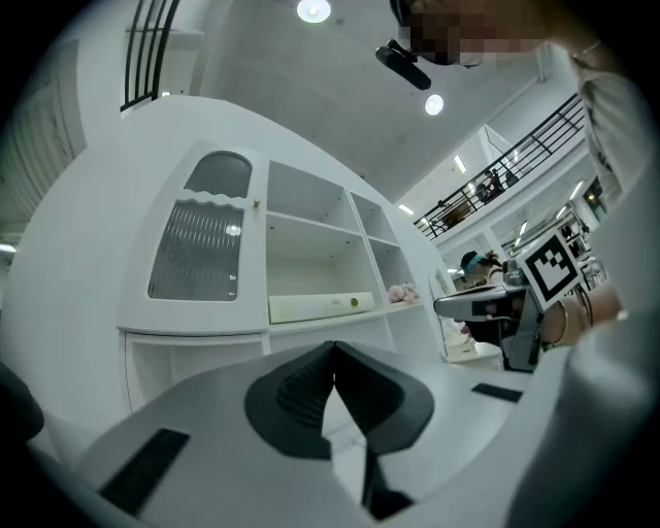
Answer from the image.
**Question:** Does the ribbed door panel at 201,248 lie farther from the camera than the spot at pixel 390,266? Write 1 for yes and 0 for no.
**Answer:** 0

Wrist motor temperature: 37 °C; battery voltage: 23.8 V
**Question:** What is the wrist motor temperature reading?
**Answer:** The wrist motor temperature is 37 °C.

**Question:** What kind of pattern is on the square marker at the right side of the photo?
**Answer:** It has a blocky black and white pattern, like a printed tracking tag.

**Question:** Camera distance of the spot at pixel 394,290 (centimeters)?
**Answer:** 61.5 cm.

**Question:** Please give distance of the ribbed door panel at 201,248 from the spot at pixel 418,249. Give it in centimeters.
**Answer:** 191.7 cm.

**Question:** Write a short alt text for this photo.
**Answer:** Wide-angle view past a gripper's dark jaws toward a white cabinet with open shelves in a bright indoor space.

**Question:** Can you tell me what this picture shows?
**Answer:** A gripper with black fingers points toward a white shelving unit with a glazed door, with a railed upper level and lights in the background.

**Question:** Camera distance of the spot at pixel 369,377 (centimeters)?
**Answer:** 7.0 cm.

